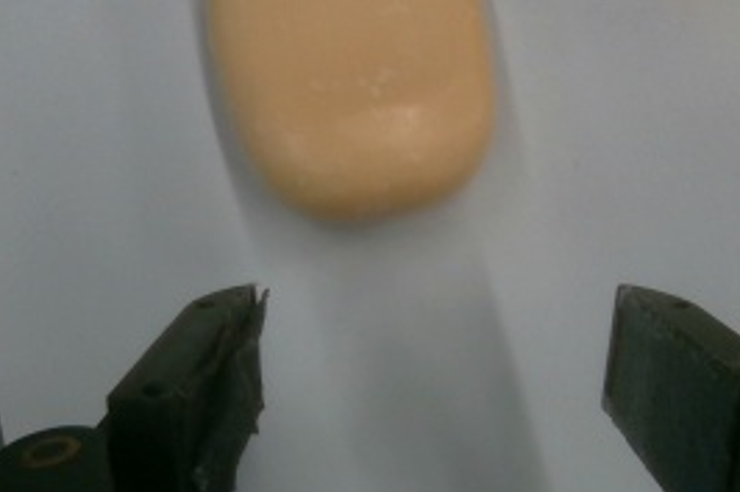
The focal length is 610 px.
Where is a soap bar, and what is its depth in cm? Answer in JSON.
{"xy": [349, 45], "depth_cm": 11.5}
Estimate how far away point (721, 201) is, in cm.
15.0
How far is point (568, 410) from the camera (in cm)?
14.6
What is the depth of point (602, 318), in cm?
14.7
